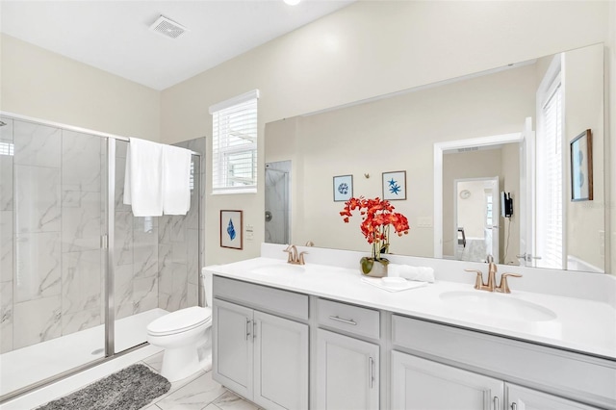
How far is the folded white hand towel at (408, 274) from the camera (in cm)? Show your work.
Edge pixels: (387, 270), (434, 275)
Real size ≈ 26.2 cm
Size in pixels = √((434 - 387)² + (275 - 270)²) = 47 px
Focal length ≈ 280 px
Depth = focal length · real size / size in pixels = 280 · 26.2 / 47 = 156.1 cm
